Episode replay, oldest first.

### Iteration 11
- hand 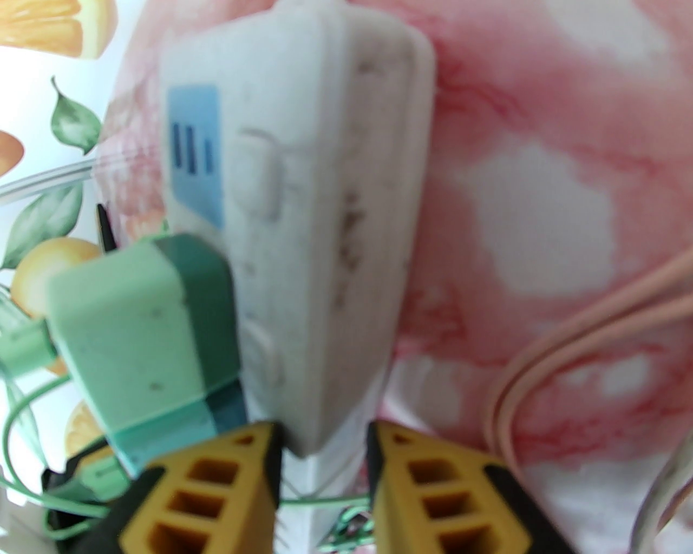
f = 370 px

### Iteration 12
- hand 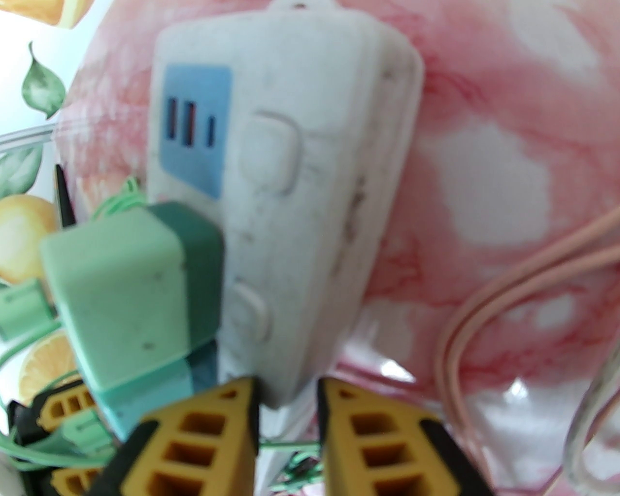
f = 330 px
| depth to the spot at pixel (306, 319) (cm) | 7.2 |
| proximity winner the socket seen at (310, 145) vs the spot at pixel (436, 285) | socket seen at (310, 145) |
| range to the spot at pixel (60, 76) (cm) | 29.4 |
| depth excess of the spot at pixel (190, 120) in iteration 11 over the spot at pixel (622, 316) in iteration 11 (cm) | 3.1 |
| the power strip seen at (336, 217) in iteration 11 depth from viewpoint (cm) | 5.6 |
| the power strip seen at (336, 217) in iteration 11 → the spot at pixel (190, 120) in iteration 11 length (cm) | 4.7 |
